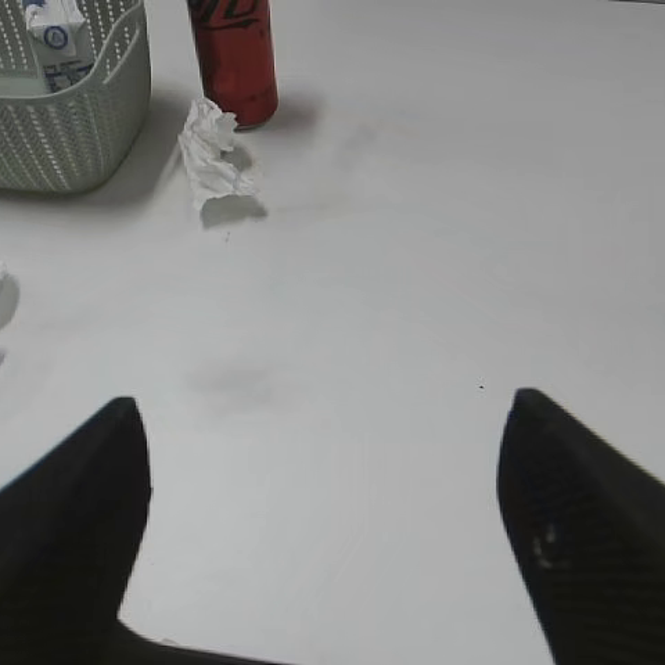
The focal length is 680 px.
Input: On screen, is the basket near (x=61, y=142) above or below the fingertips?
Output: Above.
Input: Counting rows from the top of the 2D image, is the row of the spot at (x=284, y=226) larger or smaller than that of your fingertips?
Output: Smaller.
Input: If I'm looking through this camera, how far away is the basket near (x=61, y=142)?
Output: Approx. 44.5 cm.
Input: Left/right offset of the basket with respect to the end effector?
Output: 16.6 cm left.
